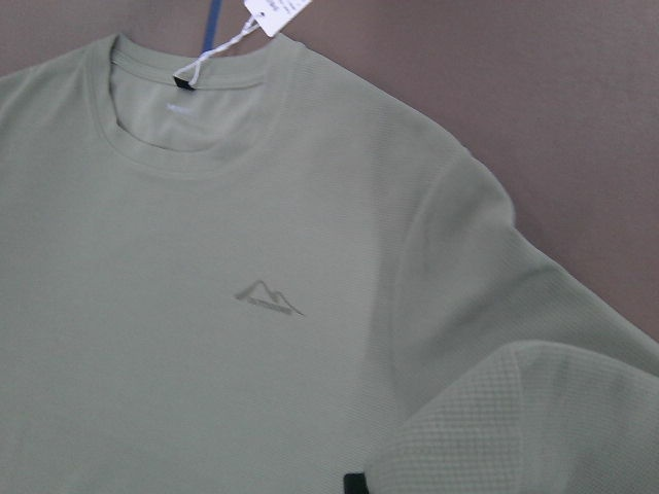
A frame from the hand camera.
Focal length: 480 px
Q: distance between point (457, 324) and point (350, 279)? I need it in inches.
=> about 3.0 in
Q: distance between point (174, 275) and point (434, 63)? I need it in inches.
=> about 10.0 in
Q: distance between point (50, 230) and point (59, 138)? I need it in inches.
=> about 3.4 in
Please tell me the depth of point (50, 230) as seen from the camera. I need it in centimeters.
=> about 43.1 cm
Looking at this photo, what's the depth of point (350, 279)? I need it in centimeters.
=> about 33.1 cm
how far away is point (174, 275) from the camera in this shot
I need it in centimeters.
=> about 38.2 cm
